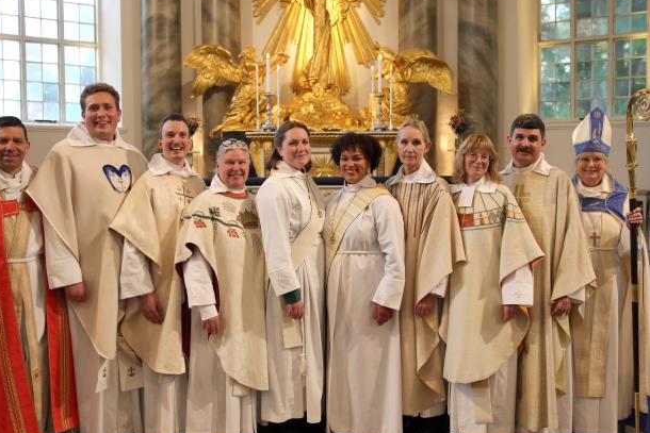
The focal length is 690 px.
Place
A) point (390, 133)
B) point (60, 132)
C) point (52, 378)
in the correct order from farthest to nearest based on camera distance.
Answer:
point (60, 132) > point (390, 133) > point (52, 378)

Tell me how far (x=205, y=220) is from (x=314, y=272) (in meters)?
0.66

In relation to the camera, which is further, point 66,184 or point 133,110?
point 133,110

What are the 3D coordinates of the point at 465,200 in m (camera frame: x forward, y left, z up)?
(3.79, -0.77, 0.09)

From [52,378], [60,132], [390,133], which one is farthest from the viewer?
[60,132]

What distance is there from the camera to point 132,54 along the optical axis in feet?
38.9

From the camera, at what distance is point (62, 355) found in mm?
3662

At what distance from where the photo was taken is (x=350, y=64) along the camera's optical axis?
11.8 metres

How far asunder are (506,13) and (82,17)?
746cm

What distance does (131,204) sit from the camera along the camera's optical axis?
3.70 m

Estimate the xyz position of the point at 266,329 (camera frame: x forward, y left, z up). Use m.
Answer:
(3.82, 0.32, -0.62)

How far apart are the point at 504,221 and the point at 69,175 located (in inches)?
92.3

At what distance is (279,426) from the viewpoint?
13.0 ft

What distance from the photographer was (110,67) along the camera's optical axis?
478 inches

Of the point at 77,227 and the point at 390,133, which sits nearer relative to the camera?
the point at 77,227

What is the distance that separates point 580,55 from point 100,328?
1068 cm

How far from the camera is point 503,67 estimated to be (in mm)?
11886

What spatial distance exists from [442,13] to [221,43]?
3815mm

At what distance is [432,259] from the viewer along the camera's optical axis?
3.67 metres

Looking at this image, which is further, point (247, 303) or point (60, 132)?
point (60, 132)

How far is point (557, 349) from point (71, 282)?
2618 millimetres

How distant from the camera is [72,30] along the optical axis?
12.3 metres

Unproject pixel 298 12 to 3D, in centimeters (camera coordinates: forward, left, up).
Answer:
(1165, 44, 345)
